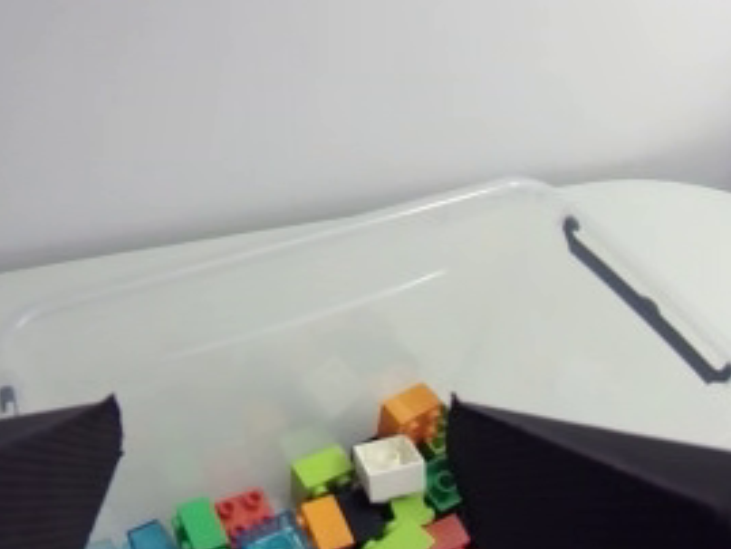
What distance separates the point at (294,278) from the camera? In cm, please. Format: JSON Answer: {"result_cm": 26.7}
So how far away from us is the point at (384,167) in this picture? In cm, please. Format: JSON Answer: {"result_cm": 57.2}
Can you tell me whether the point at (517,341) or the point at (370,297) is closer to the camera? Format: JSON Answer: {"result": "point at (370,297)"}
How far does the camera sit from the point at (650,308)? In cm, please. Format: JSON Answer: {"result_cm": 28.3}
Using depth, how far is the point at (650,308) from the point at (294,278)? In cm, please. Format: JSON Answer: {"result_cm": 17.4}
